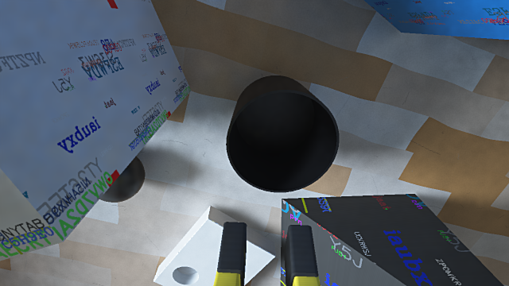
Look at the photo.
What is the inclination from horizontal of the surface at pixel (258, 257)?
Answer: approx. 0 degrees
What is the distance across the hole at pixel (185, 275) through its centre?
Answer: approx. 2.5 cm
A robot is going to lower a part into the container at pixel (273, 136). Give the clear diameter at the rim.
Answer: approx. 6.3 cm
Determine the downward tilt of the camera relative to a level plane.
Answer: approx. 66 degrees
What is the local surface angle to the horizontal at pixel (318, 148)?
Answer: approx. 88 degrees
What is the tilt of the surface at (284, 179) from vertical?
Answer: approx. 2 degrees
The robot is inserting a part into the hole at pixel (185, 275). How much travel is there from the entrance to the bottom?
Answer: approx. 1.1 cm
